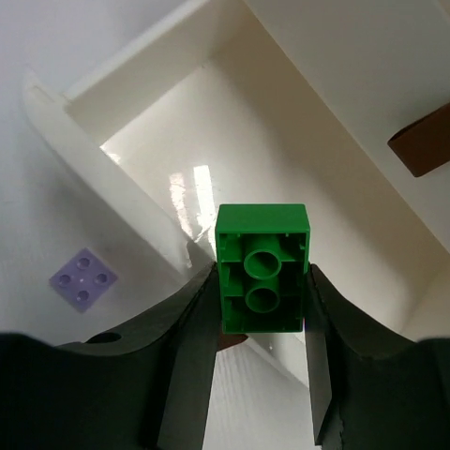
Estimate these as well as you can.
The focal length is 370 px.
i need the depth for the purple brick located at (84, 278)
Answer:
25.3 centimetres
Does the green brick located at (262, 238) surpass 1.9 centimetres in width? Yes or no?
Answer:
yes
the purple brick located at (84, 278) how wide
Answer:
3.3 centimetres
